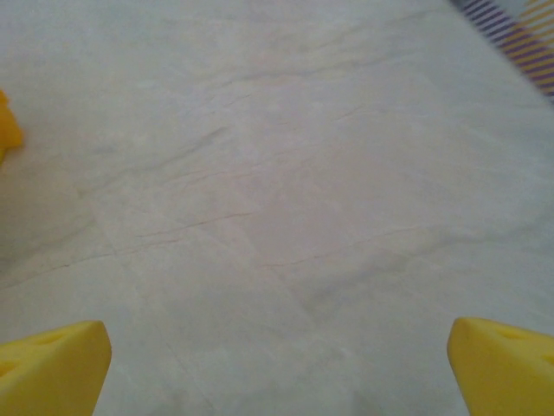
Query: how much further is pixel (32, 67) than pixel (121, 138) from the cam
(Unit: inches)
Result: Roughly 1.7 inches
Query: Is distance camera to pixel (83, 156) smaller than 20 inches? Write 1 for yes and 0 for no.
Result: 1
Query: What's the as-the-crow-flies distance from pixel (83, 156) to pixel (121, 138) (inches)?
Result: Roughly 1.0 inches
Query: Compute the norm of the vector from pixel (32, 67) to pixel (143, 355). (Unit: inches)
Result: Roughly 9.6 inches
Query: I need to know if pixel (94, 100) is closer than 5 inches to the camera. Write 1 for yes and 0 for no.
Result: 0
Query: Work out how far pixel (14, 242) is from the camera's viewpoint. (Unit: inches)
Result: Roughly 6.7 inches
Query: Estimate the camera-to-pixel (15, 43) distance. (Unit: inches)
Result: Roughly 10.8 inches
